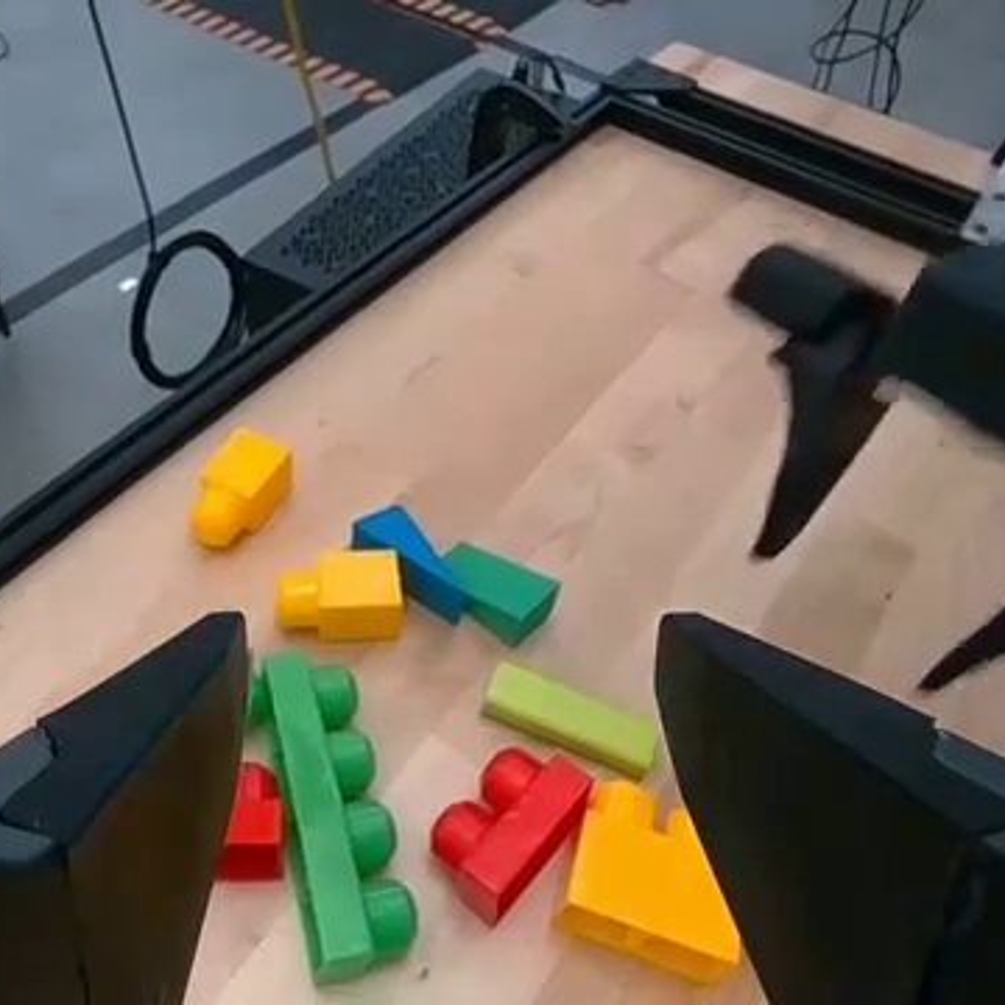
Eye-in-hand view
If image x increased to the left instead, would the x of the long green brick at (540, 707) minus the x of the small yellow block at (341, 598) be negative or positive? negative
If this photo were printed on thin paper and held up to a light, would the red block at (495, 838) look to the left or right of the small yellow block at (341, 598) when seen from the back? left
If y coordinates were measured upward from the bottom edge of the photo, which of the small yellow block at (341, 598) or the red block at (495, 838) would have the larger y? the small yellow block
